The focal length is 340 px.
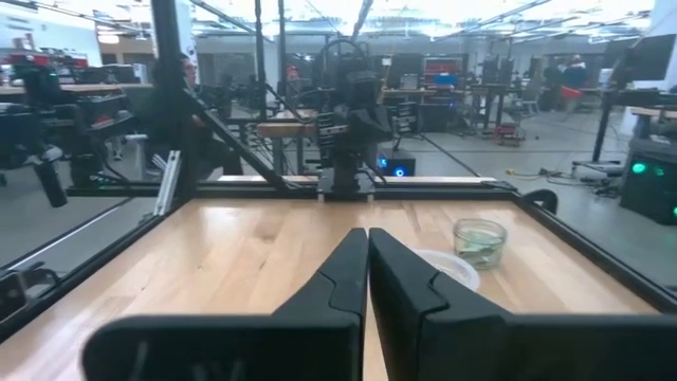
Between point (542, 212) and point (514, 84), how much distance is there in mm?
5030

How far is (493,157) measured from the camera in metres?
4.301

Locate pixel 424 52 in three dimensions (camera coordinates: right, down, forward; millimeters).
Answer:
(1219, -1926, 4758)

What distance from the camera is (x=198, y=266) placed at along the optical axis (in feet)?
1.623

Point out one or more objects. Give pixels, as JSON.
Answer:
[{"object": "small clear cup", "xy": [480, 240]}]

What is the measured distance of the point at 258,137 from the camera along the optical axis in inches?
84.15

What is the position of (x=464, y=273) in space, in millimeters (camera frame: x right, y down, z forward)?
(144, 93, 386)

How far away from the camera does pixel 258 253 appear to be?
0.529m

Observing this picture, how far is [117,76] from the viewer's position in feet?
13.449

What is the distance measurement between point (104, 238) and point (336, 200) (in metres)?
2.203

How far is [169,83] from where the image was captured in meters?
0.703

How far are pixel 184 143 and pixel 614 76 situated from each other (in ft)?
13.894

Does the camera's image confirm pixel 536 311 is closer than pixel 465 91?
Yes

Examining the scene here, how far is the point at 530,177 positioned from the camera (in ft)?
12.279

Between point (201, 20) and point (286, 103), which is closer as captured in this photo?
point (286, 103)

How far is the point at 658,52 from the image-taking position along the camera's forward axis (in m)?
3.144

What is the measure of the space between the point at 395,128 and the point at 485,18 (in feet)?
16.464

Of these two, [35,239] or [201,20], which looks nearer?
[35,239]
